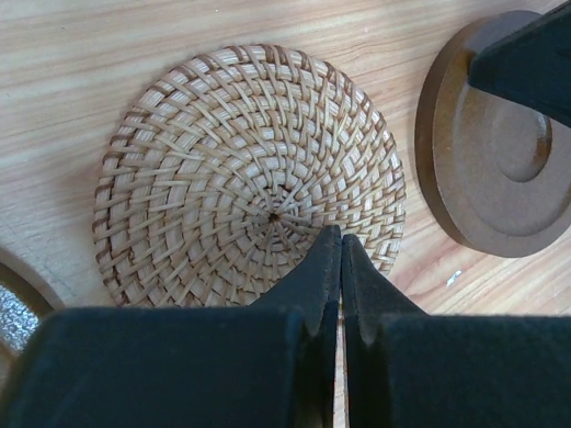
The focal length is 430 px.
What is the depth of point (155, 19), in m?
0.124
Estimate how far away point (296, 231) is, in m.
0.146
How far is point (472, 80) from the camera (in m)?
0.167
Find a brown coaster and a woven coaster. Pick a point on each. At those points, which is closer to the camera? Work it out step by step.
Brown coaster: at (506, 173), depth ≈ 19.0 cm
Woven coaster: at (253, 148), depth ≈ 13.7 cm
Comparison: 13.7 < 19.0
Closer to the camera: woven coaster
